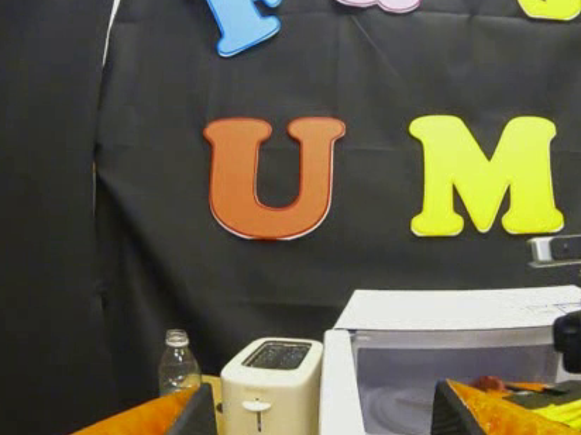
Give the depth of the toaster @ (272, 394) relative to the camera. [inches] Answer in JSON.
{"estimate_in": 19.9}
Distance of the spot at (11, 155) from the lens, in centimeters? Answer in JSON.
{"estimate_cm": 73.5}
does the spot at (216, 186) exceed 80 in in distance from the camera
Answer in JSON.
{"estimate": false}
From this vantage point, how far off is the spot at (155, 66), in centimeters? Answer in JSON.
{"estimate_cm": 94.2}
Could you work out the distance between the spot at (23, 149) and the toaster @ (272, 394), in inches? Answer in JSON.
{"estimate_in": 26.5}
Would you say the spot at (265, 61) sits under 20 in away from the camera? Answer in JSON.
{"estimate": false}
